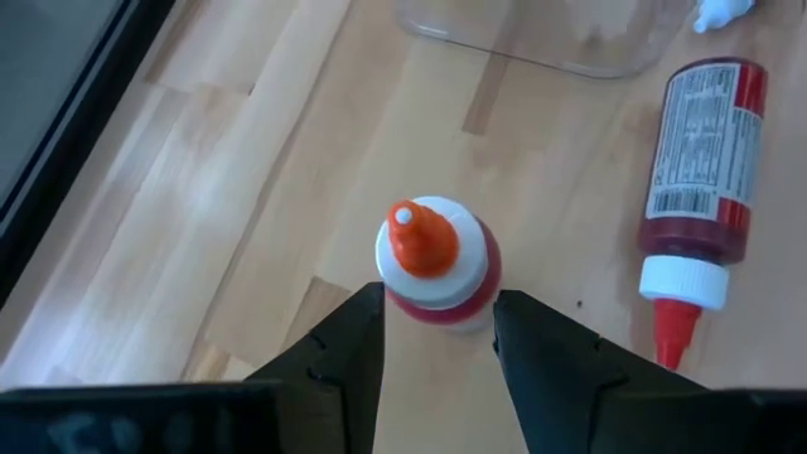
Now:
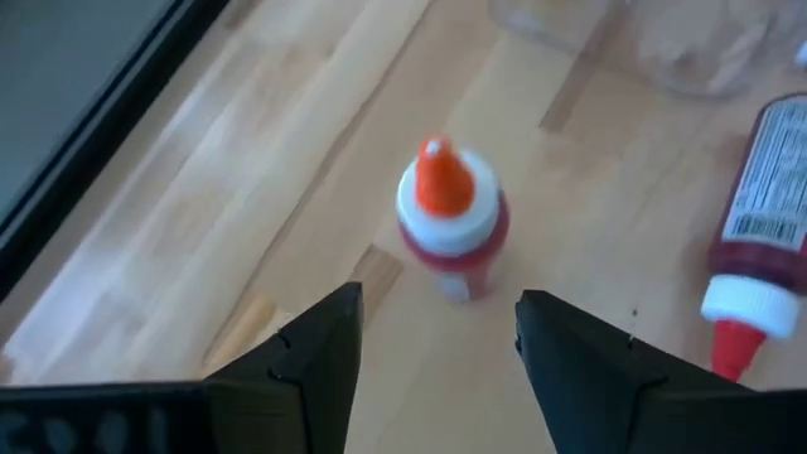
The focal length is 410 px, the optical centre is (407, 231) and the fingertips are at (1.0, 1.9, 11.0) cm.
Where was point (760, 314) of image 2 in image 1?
[693, 290]
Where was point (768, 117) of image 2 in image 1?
[672, 90]
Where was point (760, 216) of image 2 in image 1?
[676, 190]
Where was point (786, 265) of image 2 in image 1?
[708, 236]
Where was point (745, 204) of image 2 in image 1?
[662, 180]
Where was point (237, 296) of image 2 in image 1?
[190, 348]
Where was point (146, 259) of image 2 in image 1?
[98, 319]
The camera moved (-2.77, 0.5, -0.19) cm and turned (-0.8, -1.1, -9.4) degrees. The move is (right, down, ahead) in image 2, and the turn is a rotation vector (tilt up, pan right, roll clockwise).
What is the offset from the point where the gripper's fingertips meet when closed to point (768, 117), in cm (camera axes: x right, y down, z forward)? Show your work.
Match in image 1: (672, 90)
Lens distortion: small
With the camera's turn undone = (672, 90) rotated by (0.8, 1.1, 9.4) degrees = (705, 128)
Disparity in x = 705 - 768 = -63 px
Pixels from centre = 705 - 407 = 298 px
Depth = (focal length * move right - pixels from centre * move ahead) / disparity = (410 * (-2.77) - 298 * (-0.19)) / (-63) = (-1135.7 - (-56.62)) / (-63) = -1079.08 / (-63) = 17.1 cm
Right of the camera: about 15.3 cm
Down from the camera: about -4.8 cm
From the fingertips = (right, down, depth) - fingertips = (15.3, -4.8, 17.1) - (1.0, 1.9, 11.0) = (14.3, -6.7, 6.1) cm
Between the fingers? no
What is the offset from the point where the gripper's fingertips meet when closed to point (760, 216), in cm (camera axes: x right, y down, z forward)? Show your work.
Match in image 1: (676, 190)
Lens distortion: small
With the camera's turn undone = (676, 190) rotated by (0.8, 1.1, 9.4) degrees = (691, 229)
Disparity in x = 691 - 760 = -69 px
Pixels from centre = 691 - 407 = 284 px
Depth = (focal length * move right - pixels from centre * move ahead) / disparity = (410 * (-2.77) - 284 * (-0.19)) / (-69) = (-1135.7 - (-53.96)) / (-69) = -1081.74 / (-69) = 15.7 cm
Right of the camera: about 13.7 cm
Down from the camera: about -0.6 cm
From the fingertips = (right, down, depth) - fingertips = (13.7, -0.6, 15.7) - (1.0, 1.9, 11.0) = (12.7, -2.5, 4.7) cm
Between the fingers? no
